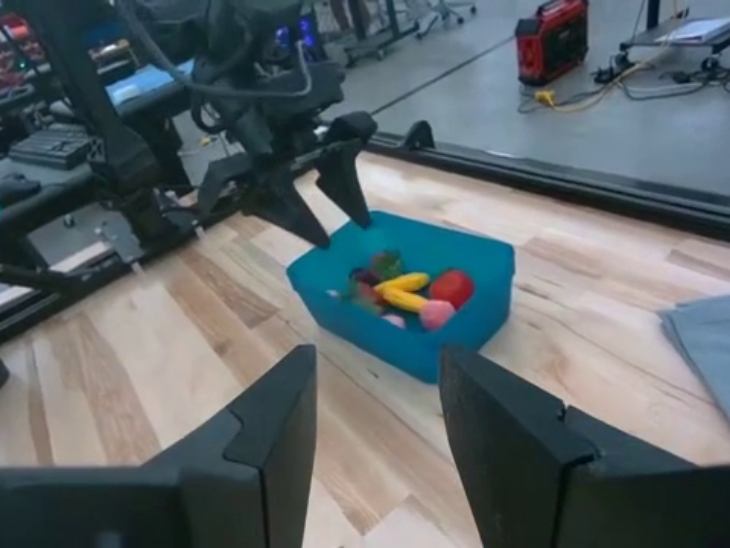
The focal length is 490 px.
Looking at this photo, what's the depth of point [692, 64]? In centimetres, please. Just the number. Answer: 300.8
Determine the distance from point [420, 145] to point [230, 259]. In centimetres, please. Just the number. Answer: 34.3
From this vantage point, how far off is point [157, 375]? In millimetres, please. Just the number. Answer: 504
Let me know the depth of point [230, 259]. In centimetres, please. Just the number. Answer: 66.5
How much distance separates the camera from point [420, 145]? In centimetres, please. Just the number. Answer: 77.7
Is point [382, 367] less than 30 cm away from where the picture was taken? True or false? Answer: False.
